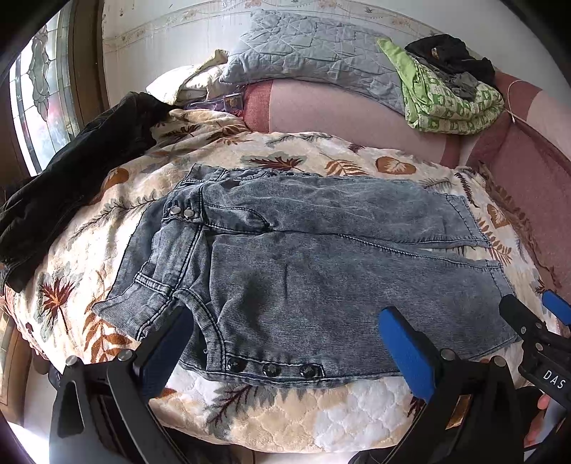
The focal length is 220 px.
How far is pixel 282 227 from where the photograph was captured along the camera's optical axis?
0.965 ft

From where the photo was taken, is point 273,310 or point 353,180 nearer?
point 273,310

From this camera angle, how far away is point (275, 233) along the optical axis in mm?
297

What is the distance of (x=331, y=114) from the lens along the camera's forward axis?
1.906 feet

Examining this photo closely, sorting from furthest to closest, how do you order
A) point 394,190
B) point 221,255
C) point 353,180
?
1. point 353,180
2. point 394,190
3. point 221,255

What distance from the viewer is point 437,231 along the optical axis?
303mm

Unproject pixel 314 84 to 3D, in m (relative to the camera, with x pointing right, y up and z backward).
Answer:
(0.094, 0.508, -0.548)

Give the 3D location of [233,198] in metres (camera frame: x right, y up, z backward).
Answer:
(-0.067, 0.062, -0.280)

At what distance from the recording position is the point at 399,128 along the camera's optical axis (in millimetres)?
563

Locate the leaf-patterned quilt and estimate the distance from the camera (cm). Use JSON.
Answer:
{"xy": [285, 418], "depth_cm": 15.6}

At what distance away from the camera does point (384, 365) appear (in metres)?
0.177

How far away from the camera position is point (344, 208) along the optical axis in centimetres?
30.2

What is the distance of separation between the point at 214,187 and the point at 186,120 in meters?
0.510

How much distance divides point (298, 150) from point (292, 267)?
1.206ft

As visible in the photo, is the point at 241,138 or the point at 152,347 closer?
the point at 152,347

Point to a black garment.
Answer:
(70, 178)

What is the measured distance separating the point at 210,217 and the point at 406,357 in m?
0.281

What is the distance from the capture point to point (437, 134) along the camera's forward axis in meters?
0.541

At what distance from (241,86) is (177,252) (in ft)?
2.082
